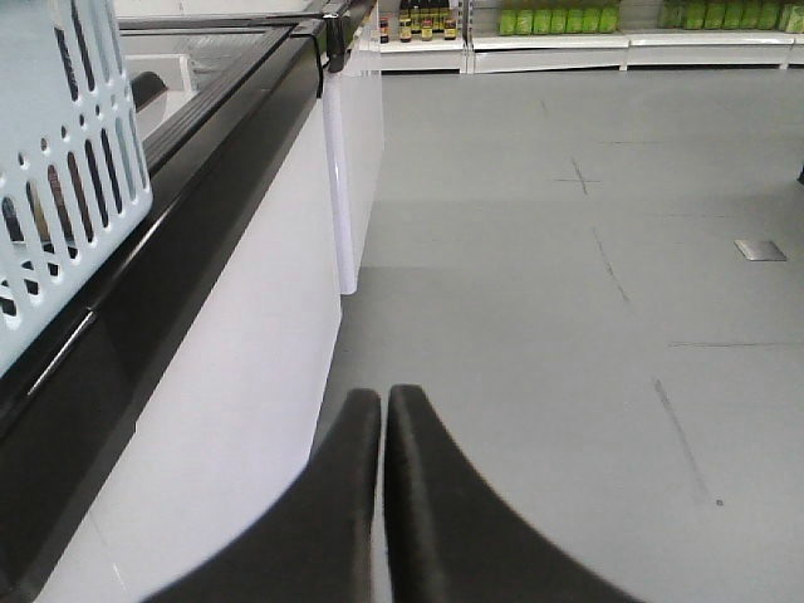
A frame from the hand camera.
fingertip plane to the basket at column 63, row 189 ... 173 mm.
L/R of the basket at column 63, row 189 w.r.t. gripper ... Left.
